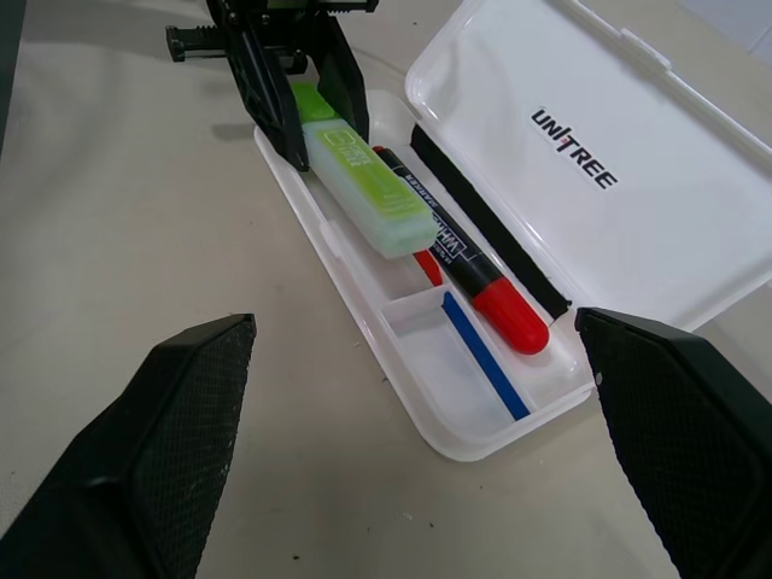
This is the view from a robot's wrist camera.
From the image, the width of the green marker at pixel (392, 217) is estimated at 2.7 cm.
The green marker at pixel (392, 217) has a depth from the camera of 18.9 cm.
